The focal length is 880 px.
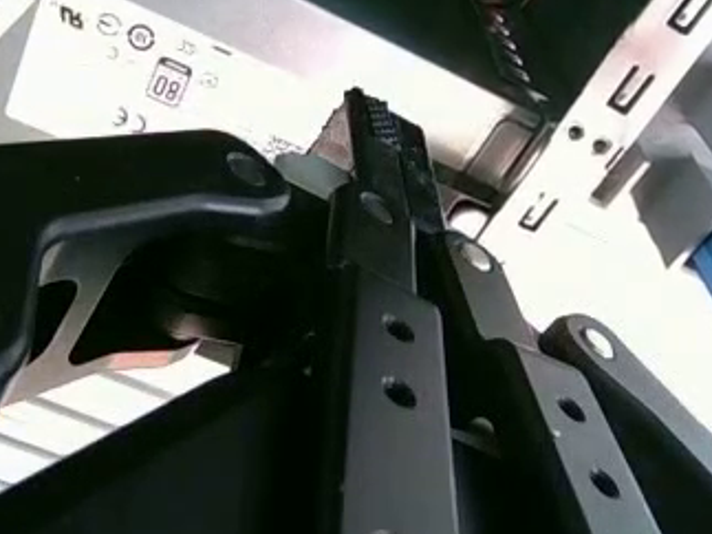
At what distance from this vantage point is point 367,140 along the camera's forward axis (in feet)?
0.470

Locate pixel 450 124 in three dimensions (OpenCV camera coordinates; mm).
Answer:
(24, -36, 219)

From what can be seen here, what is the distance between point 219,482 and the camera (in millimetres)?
74

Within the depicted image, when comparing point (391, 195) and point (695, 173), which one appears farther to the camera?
point (695, 173)

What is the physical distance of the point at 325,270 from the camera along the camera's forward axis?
106mm

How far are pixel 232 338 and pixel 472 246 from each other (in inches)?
1.47

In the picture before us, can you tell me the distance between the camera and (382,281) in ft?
0.332

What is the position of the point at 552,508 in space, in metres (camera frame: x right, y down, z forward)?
(0.017, 0.022, 0.081)

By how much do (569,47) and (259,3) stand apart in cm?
9.0

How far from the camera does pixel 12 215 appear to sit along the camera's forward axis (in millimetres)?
84

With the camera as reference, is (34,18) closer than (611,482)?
No

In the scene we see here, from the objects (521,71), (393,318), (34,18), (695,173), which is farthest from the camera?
(695,173)

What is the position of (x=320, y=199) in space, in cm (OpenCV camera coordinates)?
(-0.5, -0.9, 12.1)

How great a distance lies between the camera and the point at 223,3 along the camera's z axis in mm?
200

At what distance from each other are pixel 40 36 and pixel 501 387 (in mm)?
157

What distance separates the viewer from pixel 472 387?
4.02 inches

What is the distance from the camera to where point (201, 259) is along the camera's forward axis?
10.8cm

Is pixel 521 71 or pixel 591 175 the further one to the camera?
pixel 521 71

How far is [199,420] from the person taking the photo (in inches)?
3.15

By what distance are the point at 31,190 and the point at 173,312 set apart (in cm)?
2.8

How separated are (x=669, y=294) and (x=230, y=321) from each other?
0.379 m

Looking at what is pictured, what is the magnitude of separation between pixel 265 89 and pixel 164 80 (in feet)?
0.083

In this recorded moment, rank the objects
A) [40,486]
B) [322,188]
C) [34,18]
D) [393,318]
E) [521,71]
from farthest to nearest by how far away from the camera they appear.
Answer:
1. [521,71]
2. [34,18]
3. [322,188]
4. [393,318]
5. [40,486]
